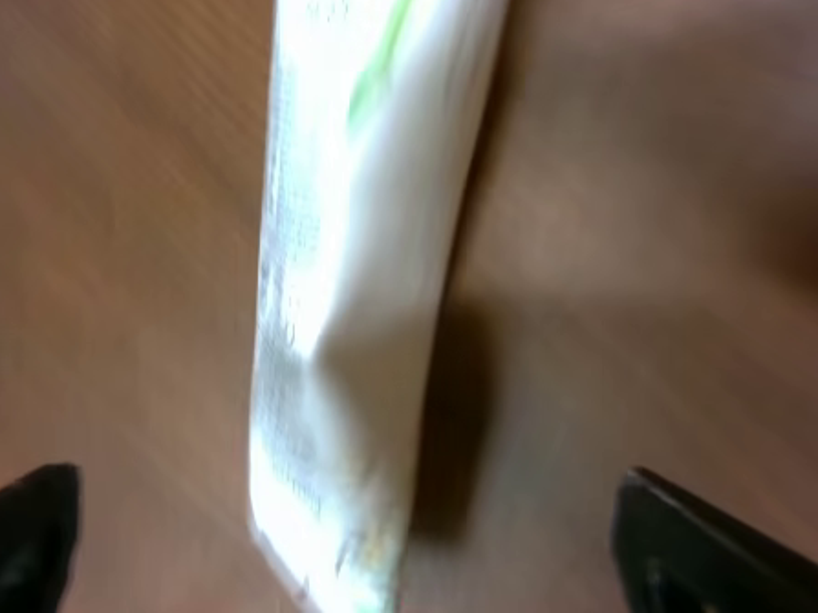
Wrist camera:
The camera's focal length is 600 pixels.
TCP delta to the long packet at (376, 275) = 0.008 m right, 0.010 m up, 0.064 m forward
